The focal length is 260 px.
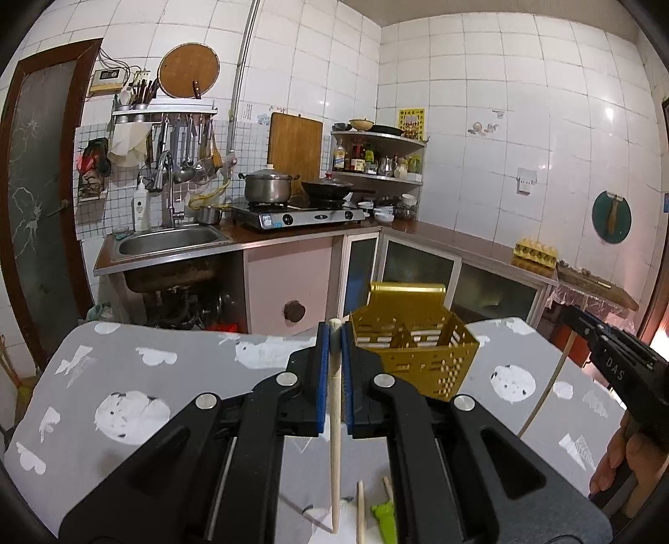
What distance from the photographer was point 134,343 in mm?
340

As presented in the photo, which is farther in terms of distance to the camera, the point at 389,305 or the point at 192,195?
the point at 192,195

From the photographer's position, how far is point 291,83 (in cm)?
143.5

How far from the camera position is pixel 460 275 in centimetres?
130.0

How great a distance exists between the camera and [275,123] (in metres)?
1.458

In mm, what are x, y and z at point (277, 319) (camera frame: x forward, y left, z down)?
(1316, 296, 273)

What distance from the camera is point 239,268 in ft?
3.472

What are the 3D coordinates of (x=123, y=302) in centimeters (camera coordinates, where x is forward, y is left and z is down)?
(83.6, 90.9, 15.3)

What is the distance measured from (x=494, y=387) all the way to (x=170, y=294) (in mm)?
1415

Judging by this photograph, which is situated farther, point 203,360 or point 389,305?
point 203,360

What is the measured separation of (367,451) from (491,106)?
6.825 ft

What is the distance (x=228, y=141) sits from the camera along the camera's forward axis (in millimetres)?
1303

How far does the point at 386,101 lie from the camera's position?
6.441ft

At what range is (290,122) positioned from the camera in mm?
1529

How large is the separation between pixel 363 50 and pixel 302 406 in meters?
2.595

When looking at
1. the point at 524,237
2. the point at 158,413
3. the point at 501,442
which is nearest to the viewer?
the point at 501,442

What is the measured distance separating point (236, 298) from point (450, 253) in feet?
3.688
